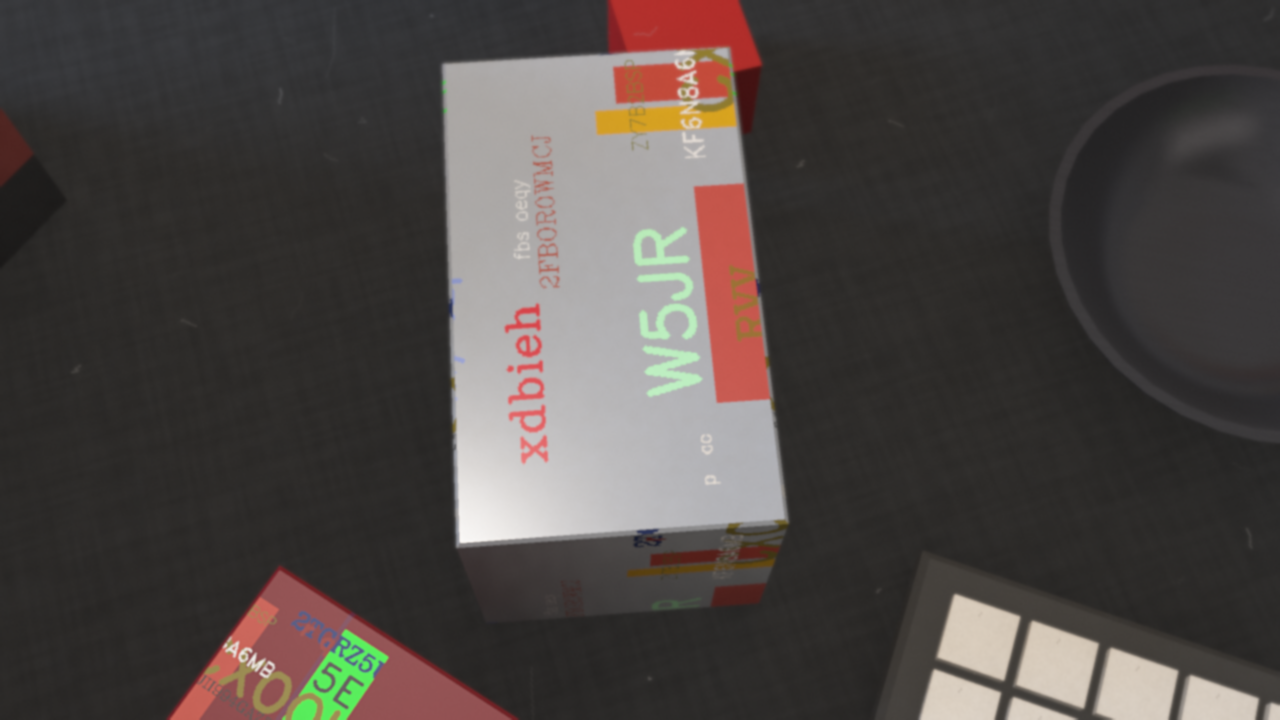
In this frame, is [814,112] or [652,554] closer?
[652,554]

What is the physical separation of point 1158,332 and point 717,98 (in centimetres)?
14.2

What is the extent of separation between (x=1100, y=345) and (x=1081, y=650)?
0.247 feet

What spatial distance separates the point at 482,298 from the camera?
31.2 centimetres

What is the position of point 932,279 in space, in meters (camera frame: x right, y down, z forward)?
(0.080, -0.022, 0.394)

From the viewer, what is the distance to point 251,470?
370mm

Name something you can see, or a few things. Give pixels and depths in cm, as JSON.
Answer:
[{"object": "box", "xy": [607, 338], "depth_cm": 30.8}]

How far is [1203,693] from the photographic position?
0.334m

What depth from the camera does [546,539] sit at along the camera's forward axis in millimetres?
291

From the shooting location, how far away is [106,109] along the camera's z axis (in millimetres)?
412

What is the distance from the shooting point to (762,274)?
1.293 ft

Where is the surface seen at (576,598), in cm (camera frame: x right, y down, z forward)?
(-1.5, 5.6, 33.8)

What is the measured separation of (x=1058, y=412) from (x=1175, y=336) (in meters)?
0.039

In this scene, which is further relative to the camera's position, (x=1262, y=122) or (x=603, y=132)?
(x=1262, y=122)

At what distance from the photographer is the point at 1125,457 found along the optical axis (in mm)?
374

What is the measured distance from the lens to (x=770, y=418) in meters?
0.302

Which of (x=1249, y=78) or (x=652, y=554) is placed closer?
(x=652, y=554)

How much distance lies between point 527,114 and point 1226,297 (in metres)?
0.198
